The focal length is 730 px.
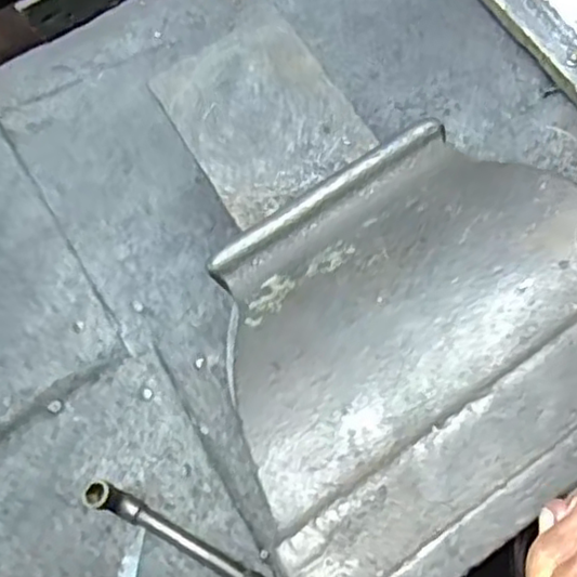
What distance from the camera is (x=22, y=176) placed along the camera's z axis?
2.121 ft

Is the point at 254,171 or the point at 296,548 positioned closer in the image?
the point at 296,548

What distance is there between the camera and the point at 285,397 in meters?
0.31

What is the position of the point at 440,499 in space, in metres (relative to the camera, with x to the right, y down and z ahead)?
(0.055, 0.074, 0.268)

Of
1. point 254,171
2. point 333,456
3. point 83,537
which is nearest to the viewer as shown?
point 333,456

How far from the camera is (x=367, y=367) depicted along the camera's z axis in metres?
0.30

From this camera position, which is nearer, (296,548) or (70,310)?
(296,548)

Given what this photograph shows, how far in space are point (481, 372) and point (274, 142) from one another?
22.0cm

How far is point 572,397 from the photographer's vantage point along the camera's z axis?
269 millimetres

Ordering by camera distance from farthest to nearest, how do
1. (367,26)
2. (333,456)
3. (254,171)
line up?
(367,26) > (254,171) > (333,456)

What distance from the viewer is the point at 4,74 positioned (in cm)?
67.6

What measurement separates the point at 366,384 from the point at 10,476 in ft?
1.26

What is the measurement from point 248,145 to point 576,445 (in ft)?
0.88

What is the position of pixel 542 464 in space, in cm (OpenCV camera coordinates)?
(9.2, 6.3, 26.3)

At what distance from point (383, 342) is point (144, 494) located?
1.053 ft

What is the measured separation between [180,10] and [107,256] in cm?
23.5

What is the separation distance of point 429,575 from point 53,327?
0.42 meters

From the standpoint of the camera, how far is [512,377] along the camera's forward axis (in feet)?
0.90

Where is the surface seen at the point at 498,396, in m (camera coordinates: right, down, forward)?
(0.079, 0.040, 0.273)

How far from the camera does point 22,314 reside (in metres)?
0.61

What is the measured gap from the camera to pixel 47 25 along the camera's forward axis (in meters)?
0.66

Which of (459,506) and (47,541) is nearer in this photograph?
(459,506)

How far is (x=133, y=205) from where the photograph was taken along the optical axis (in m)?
0.63
